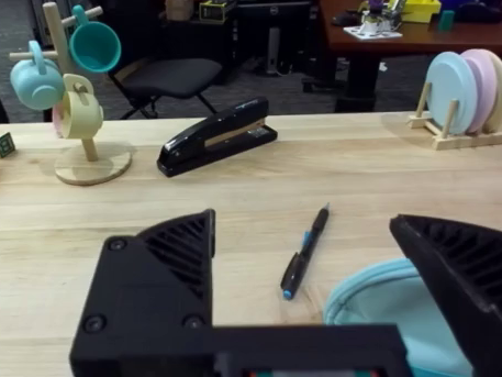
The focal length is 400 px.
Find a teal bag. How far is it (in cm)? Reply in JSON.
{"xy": [382, 296], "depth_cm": 27.9}
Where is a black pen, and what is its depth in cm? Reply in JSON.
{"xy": [298, 266], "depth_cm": 38.5}
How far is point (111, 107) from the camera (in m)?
2.691
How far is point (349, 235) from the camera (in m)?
0.428
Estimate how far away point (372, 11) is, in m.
1.267
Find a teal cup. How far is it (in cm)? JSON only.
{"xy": [95, 43], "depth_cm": 46.8}
